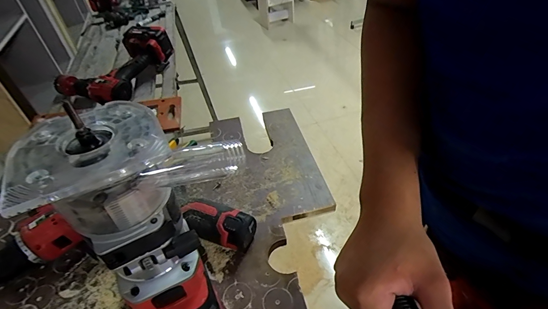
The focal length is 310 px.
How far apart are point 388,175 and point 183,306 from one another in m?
0.231

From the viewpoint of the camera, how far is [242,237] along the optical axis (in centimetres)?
39.4

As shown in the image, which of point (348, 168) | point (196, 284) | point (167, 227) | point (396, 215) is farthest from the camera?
point (348, 168)

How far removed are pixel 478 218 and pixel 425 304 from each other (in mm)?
138

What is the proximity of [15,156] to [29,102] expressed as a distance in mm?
2432

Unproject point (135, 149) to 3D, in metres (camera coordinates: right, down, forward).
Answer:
(-0.087, -0.003, 0.198)

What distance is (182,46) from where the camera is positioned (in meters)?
1.593

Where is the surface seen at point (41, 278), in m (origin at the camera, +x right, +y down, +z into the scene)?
(-0.301, 0.161, 0.409)

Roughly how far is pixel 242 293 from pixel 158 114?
0.470 meters

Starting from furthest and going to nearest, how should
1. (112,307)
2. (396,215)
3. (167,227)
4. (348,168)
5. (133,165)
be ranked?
(348,168)
(112,307)
(396,215)
(167,227)
(133,165)

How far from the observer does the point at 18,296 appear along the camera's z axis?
1.283 feet

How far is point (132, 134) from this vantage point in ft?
0.699

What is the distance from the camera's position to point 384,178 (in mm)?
290

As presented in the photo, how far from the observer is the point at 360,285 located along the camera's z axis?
9.44 inches

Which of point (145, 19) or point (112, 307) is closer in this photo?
point (112, 307)

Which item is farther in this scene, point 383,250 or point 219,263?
point 219,263

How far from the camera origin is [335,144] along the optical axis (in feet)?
6.335

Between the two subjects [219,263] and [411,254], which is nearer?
[411,254]

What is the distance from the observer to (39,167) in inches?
7.60

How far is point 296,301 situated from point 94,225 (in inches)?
9.65

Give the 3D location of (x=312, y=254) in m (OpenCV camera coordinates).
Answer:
(0.174, 0.450, 1.387)

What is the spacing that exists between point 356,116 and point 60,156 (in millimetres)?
2042

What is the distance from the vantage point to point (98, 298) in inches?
15.09
